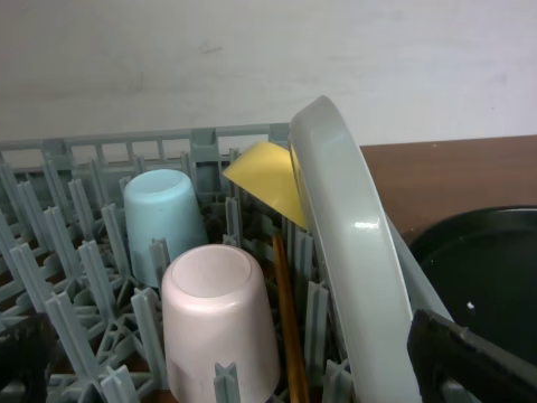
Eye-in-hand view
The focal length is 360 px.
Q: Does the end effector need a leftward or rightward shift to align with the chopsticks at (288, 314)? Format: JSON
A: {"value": "right"}
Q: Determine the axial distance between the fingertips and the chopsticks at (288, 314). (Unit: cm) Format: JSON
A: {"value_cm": 12.3}
